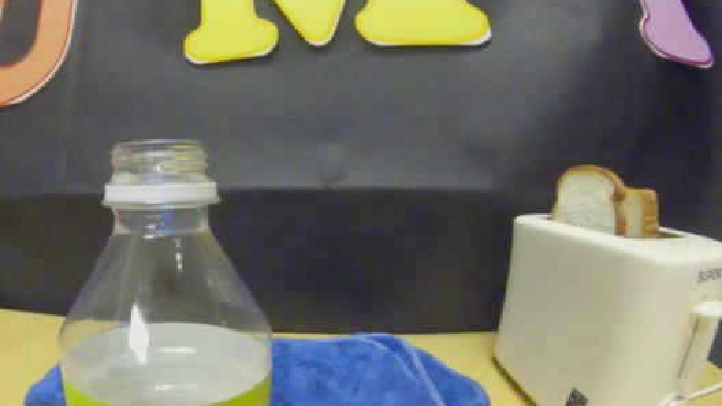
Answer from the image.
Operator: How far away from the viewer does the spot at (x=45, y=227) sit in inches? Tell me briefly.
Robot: From where the picture was taken, the spot at (x=45, y=227) is about 18.9 inches away.
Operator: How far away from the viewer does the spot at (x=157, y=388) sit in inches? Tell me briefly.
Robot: From where the picture was taken, the spot at (x=157, y=388) is about 3.3 inches away.
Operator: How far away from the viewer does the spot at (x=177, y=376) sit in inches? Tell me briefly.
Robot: From where the picture was taken, the spot at (x=177, y=376) is about 3.4 inches away.
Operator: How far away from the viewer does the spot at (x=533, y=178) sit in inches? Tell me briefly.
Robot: From where the picture was taken, the spot at (x=533, y=178) is about 17.5 inches away.
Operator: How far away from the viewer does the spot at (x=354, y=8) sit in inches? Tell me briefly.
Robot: From where the picture was taken, the spot at (x=354, y=8) is about 18.2 inches away.
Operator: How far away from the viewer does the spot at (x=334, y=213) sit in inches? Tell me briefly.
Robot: From where the picture was taken, the spot at (x=334, y=213) is about 18.0 inches away.
